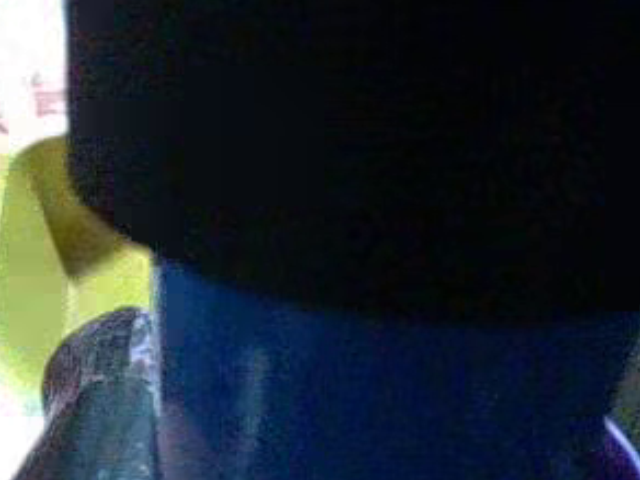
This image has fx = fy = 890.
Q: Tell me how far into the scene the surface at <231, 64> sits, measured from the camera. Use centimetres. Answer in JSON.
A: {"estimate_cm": 4.5}
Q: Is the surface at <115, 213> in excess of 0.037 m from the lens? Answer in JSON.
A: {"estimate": true}
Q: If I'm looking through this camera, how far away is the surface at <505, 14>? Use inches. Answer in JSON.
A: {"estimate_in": 1.7}
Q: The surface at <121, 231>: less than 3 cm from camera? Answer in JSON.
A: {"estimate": false}
